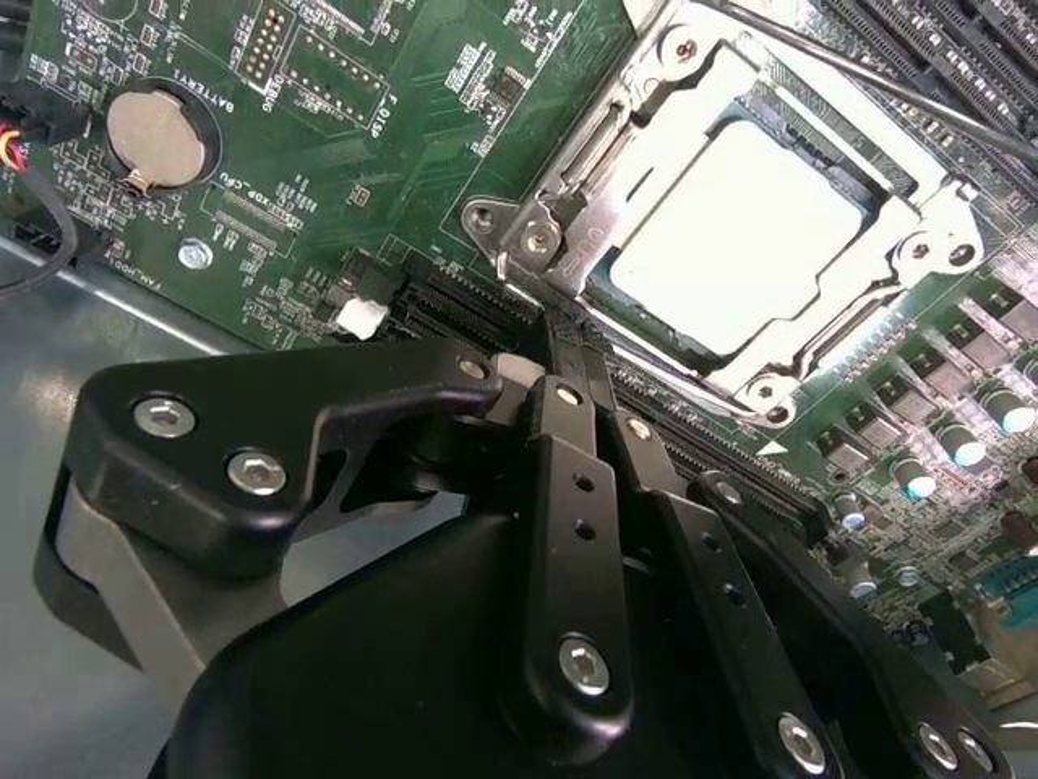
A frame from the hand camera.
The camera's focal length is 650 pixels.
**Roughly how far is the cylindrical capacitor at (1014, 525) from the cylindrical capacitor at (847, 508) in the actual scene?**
2.1 in

